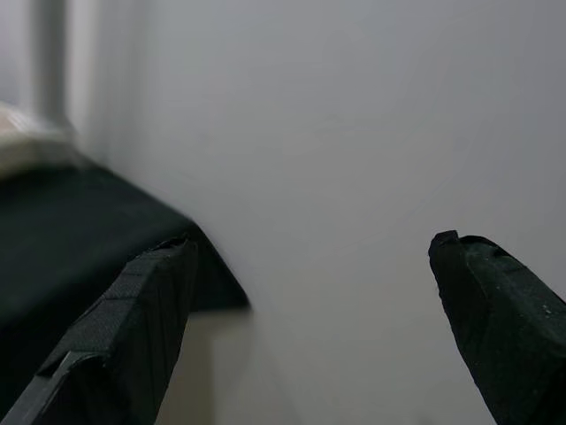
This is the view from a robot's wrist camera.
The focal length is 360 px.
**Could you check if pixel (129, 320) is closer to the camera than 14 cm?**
Yes

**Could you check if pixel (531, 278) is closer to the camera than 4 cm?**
No

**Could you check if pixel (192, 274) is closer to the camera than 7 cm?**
No

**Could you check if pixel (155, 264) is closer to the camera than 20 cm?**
Yes

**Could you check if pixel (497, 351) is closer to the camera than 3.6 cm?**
No

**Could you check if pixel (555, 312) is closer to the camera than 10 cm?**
Yes

